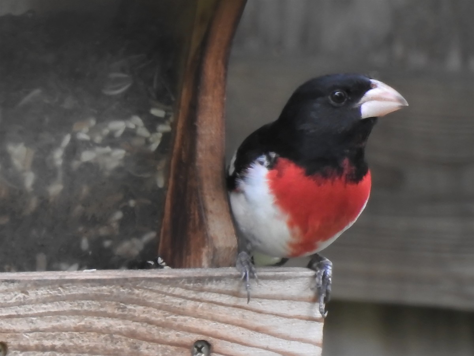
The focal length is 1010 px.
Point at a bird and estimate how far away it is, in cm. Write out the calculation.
Location: (307, 174)
Opposite edges: (248, 301), (356, 73)
Apparent size = sqrt((356 - 248)^2 + (301 - 73)^2) = 252 px
Real size ≈ 12.0 cm
Distance = focal length * real size / apparent size = 1010 * 12.0 / 252 = 48.1 cm
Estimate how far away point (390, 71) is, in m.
0.526
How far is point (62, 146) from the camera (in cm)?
45.9
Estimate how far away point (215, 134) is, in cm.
47.0
